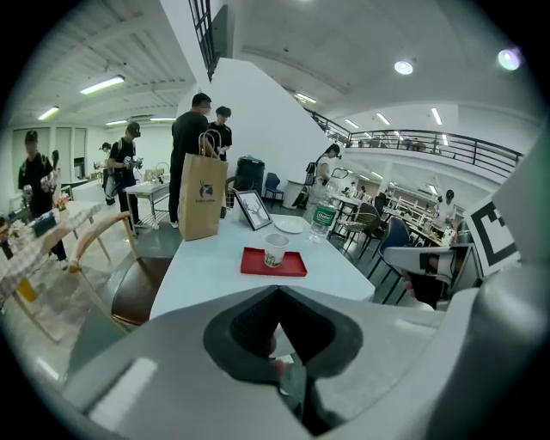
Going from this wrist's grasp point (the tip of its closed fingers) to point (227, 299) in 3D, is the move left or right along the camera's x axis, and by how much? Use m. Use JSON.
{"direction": "left", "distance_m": 0.041}

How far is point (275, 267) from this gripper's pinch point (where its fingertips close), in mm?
287

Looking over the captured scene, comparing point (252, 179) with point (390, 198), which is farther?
point (390, 198)

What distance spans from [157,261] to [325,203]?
896 mm

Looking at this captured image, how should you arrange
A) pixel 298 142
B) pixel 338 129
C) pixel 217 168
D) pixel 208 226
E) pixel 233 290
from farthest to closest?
pixel 338 129, pixel 298 142, pixel 208 226, pixel 217 168, pixel 233 290

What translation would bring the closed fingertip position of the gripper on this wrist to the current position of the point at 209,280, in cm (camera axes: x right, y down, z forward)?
(-17.6, 9.4, 17.8)

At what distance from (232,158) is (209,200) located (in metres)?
2.75

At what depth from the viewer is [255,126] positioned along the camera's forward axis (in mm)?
2560

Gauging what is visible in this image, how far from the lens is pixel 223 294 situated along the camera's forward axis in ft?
0.87

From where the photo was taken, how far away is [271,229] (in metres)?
0.62

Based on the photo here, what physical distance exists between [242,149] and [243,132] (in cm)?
37.8

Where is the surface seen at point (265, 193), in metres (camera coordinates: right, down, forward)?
(-0.259, -0.694, 3.174)

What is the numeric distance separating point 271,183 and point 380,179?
13.271ft

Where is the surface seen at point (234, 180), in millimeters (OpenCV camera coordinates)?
(-805, -797, 2352)

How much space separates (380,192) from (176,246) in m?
4.31

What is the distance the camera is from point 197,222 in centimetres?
38.9

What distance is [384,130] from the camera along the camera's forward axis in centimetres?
310.5

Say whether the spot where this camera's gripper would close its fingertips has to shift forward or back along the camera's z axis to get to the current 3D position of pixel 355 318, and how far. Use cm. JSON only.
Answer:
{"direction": "back", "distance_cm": 5.7}

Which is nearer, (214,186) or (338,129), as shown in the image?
(214,186)

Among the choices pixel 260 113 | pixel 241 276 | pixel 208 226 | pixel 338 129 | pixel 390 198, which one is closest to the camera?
pixel 241 276

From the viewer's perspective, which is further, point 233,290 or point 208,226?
point 208,226

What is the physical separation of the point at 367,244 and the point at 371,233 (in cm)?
22.4

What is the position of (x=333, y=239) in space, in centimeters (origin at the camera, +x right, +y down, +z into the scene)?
(106.2, 33.2, 231.8)

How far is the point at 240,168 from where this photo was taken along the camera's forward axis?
7.962ft

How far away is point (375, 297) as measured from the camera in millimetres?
1139

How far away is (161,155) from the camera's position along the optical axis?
2.56m

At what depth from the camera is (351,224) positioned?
5.048 feet
